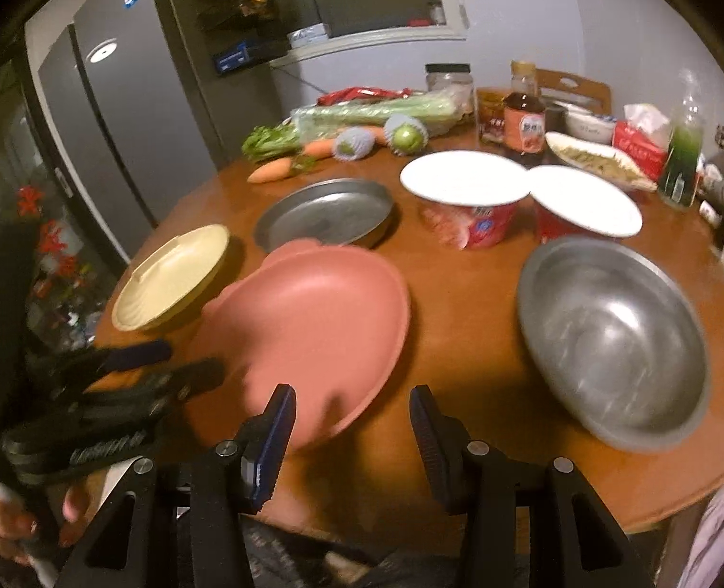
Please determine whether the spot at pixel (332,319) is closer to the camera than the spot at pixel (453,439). No.
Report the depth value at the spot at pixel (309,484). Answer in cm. It's about 12.8 cm away.
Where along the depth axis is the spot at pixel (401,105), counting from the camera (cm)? Looks like 40.8 cm.
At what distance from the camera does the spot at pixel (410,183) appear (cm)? 21.8 cm or so.
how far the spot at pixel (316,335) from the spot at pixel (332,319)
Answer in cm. Estimated: 1.6 cm.
